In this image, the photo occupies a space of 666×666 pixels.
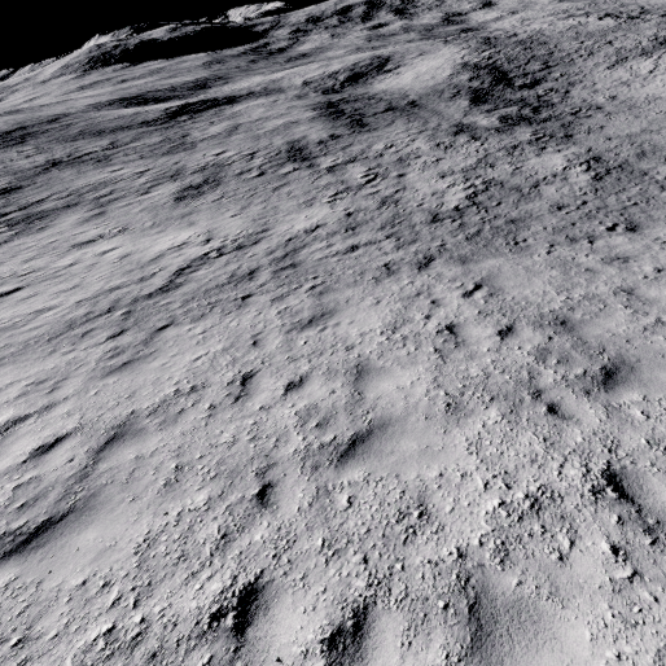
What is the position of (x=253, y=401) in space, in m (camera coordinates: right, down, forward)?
(-1.34, 1.14, 7.17)

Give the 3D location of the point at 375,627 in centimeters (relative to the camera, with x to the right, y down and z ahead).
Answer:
(38, 258, 376)

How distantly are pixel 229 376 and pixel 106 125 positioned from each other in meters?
52.1

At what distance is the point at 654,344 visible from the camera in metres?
6.90

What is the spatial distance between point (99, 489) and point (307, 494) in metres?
2.99

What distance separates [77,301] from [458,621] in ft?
45.0

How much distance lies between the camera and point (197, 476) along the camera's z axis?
19.2 feet

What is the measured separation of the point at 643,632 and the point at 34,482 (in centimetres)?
743

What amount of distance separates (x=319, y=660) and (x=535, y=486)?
9.33 ft

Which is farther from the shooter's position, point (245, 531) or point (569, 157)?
point (569, 157)

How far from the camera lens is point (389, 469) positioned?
5348mm

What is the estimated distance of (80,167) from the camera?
33.7 m

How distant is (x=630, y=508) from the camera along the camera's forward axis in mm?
4287

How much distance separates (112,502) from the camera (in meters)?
5.69

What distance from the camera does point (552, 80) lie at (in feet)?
123

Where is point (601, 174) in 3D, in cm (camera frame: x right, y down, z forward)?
(1180, -697, 1737)

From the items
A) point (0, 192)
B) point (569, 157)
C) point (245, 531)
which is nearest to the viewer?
point (245, 531)

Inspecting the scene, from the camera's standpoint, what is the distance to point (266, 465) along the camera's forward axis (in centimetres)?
579

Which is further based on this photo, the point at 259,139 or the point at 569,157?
the point at 259,139

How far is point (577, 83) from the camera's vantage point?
117ft

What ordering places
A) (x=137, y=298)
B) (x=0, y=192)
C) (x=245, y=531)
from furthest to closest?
(x=0, y=192), (x=137, y=298), (x=245, y=531)

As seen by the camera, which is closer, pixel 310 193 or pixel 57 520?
pixel 57 520

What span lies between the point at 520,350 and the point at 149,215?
20.0m
